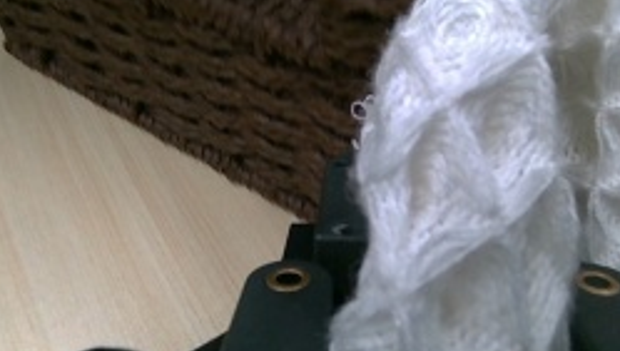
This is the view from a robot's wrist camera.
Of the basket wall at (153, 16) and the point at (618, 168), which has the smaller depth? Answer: Looks like the point at (618, 168).
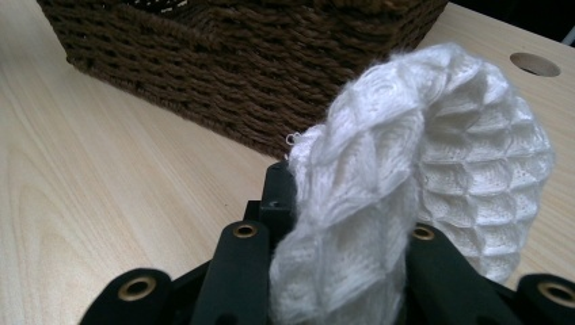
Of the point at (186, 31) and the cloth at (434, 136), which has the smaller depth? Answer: Looks like the cloth at (434, 136).
